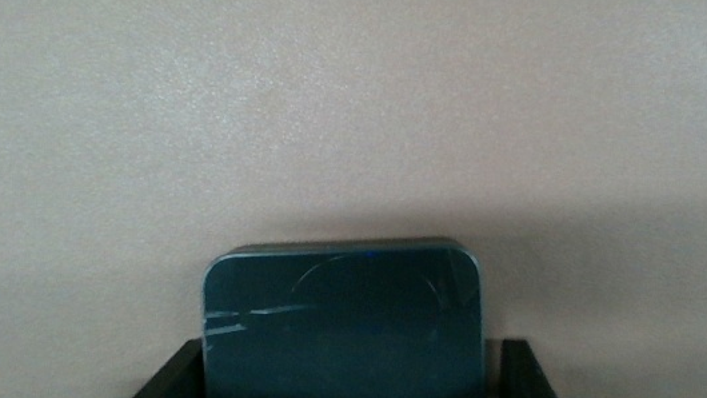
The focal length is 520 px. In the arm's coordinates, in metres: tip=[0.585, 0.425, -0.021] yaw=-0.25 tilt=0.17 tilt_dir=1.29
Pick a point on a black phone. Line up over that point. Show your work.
Black phone: at (344, 353)
Where the gripper would land: (362, 354)
Error right in the picture ~ -0.003 m
Error up in the picture ~ 0.009 m
Picture right, in the arm's axes = (cos(yaw), sin(yaw)) = (cos(-0.25), sin(-0.25)) = (0.969, -0.247)
Picture up, in the arm's axes = (-sin(yaw), cos(yaw)) = (0.247, 0.969)
Move = error right * picture right + error up * picture up = -0.003 * (0.969, -0.247) + 0.009 * (0.247, 0.969) = (-0.001, 0.009) m
Goal = tip + move = (0.585, 0.425) + (-0.001, 0.009) = (0.584, 0.434) m
Length of the move = sqrt((-0.001)**2 + 0.009**2) = 0.009 m
Lined up before the move (within 0.02 m)? 0.009 < 0.02, so yes
